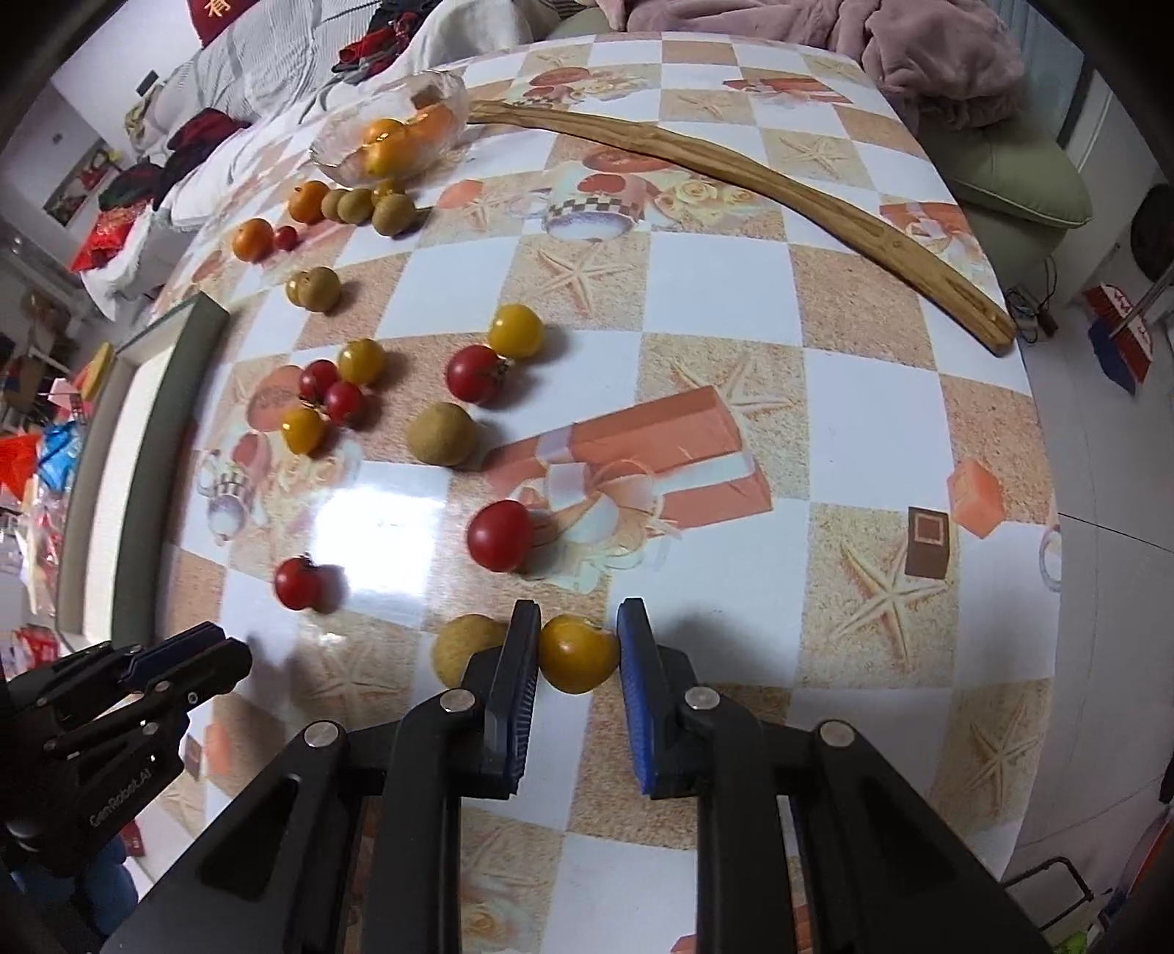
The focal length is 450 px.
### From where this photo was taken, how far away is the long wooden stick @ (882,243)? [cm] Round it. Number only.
15

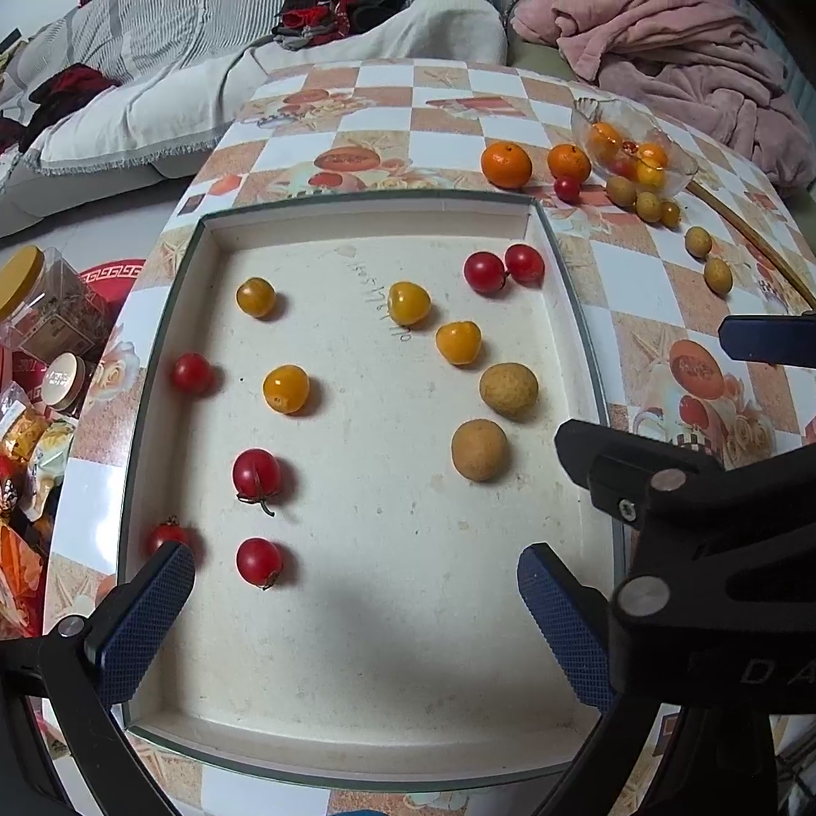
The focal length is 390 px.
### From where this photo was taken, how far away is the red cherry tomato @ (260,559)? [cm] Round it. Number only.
15

